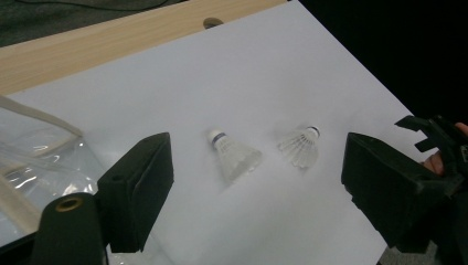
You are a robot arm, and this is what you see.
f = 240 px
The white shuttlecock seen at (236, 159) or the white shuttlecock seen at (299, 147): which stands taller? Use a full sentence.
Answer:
Of the white shuttlecock seen at (236, 159) and the white shuttlecock seen at (299, 147), the white shuttlecock seen at (236, 159) is taller.
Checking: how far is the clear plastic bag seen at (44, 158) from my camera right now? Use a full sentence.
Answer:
The range from the camera to the clear plastic bag seen at (44, 158) is 29 centimeters.
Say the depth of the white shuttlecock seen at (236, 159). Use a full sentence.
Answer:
The camera sees the white shuttlecock seen at (236, 159) at a depth of 31 centimeters.
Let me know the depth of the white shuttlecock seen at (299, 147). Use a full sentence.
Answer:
The camera sees the white shuttlecock seen at (299, 147) at a depth of 41 centimeters.
